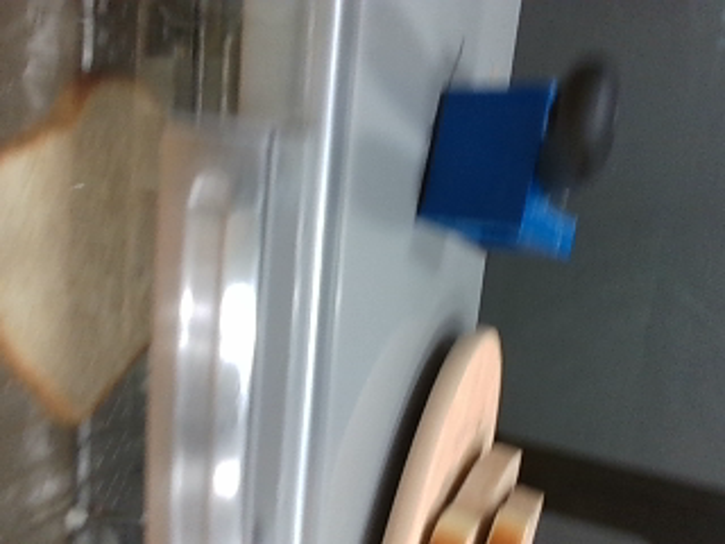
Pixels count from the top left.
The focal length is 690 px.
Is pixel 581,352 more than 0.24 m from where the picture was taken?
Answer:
yes
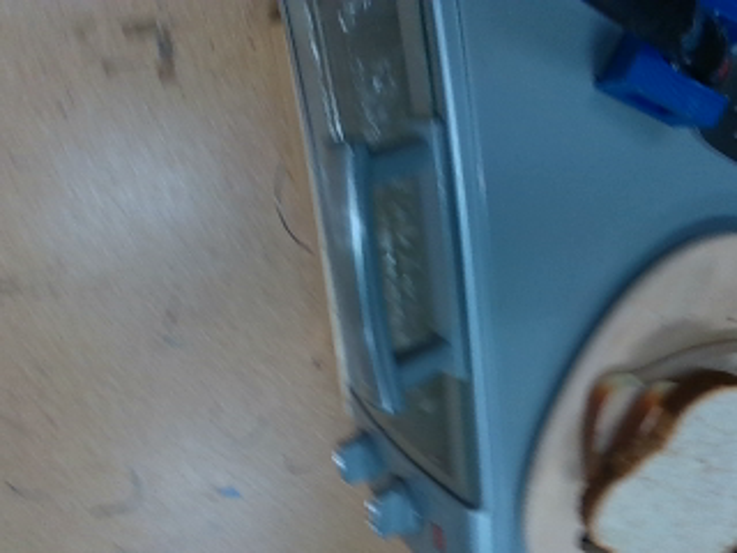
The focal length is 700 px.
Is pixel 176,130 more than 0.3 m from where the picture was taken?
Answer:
yes
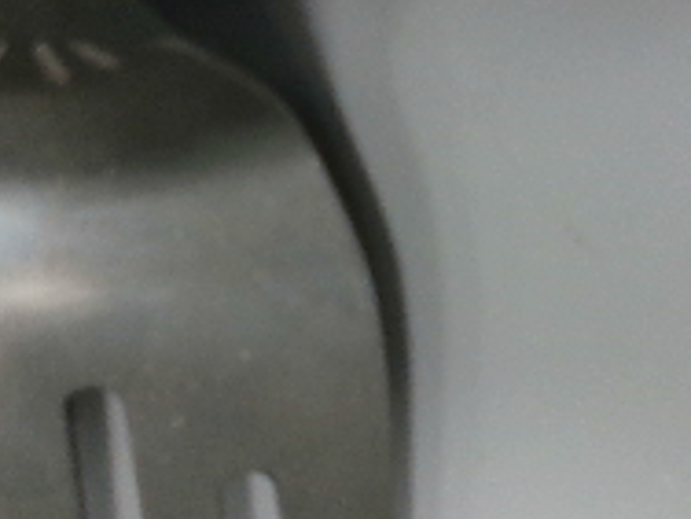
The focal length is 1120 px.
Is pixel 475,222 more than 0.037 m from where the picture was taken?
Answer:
yes
